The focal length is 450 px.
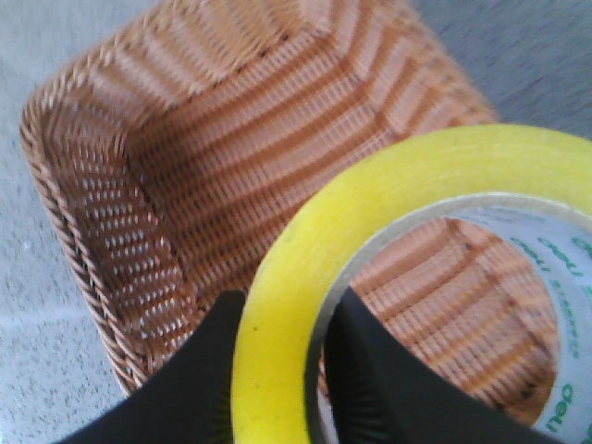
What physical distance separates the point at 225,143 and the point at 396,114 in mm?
123

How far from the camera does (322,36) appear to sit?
1.030 feet

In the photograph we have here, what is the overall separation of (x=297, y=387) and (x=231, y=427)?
0.014m

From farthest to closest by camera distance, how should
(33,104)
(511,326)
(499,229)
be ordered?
(33,104) > (511,326) > (499,229)

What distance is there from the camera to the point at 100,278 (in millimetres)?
280

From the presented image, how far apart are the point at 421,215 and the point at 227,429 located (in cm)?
5.2

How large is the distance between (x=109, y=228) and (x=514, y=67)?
0.969 feet

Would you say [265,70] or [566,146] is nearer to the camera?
[566,146]

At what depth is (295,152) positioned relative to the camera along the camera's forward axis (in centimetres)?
31.6

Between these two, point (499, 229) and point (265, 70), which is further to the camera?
point (265, 70)

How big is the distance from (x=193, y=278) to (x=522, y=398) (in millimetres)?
218

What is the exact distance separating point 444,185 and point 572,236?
0.110 ft

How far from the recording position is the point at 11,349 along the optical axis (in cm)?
34.4

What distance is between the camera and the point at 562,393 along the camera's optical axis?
0.405ft

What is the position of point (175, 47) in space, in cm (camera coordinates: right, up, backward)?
(-8.0, 10.2, -30.2)

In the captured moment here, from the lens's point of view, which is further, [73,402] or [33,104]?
[73,402]

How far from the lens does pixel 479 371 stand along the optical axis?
10.73 inches

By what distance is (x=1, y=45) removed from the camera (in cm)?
39.2

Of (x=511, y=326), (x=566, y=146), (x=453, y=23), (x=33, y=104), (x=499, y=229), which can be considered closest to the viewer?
(x=566, y=146)

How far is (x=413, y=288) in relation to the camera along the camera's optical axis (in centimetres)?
28.8

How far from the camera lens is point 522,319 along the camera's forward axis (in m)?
0.266

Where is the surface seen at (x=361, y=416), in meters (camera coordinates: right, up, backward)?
(0.011, -0.037, -0.078)

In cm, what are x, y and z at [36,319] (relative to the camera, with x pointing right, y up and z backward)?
(-19.6, -8.9, -34.4)
